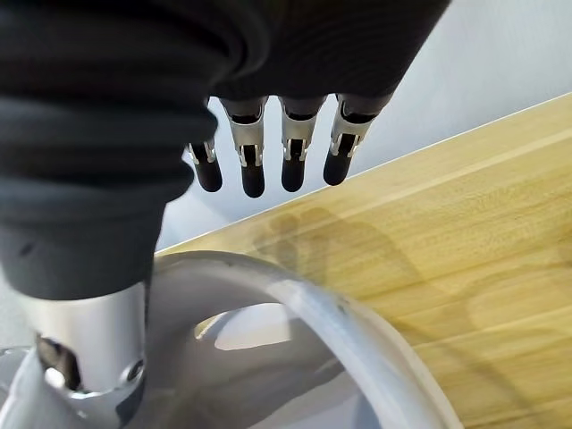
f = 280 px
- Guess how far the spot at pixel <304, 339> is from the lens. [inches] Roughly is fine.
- approx. 7 inches
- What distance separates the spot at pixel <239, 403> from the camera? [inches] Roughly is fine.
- approx. 7 inches
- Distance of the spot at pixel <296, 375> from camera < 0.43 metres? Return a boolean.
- true
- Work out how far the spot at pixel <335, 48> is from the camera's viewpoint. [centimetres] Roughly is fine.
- approx. 6 centimetres
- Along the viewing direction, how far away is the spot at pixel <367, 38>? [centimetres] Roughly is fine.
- approx. 6 centimetres
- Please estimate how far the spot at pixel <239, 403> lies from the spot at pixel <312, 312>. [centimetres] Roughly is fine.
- approx. 12 centimetres
